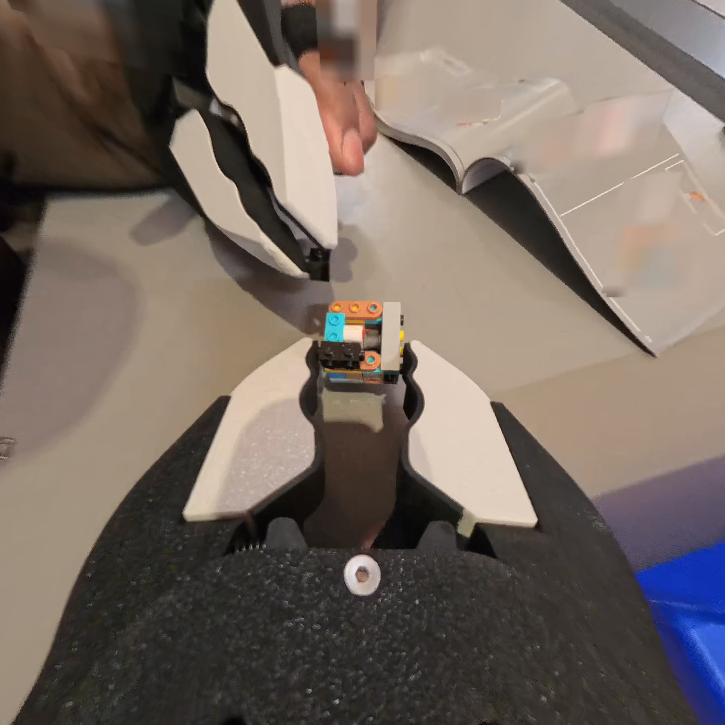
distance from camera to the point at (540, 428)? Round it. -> about 0.16 m
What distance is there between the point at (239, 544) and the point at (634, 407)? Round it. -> about 0.20 m
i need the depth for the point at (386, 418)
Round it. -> about 0.17 m
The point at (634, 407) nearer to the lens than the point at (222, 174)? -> no
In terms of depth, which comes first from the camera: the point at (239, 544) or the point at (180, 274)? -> the point at (239, 544)
